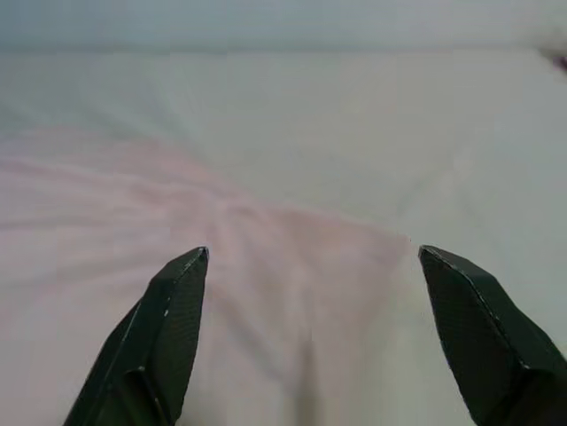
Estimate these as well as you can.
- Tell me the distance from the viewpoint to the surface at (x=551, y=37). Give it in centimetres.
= 84.6
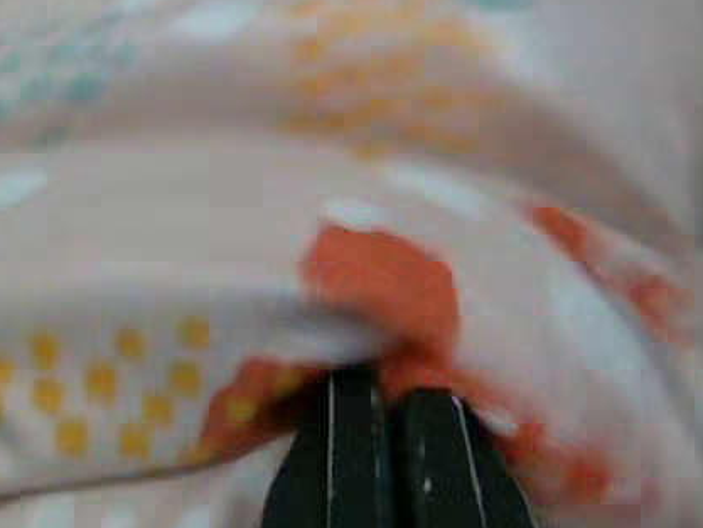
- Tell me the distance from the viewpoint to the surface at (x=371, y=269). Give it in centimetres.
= 8.3
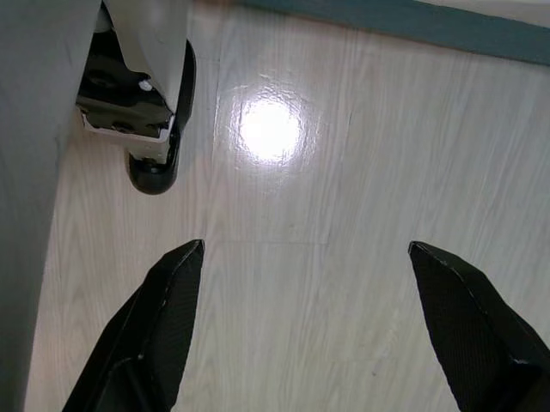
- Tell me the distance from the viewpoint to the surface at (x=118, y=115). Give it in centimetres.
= 21.8
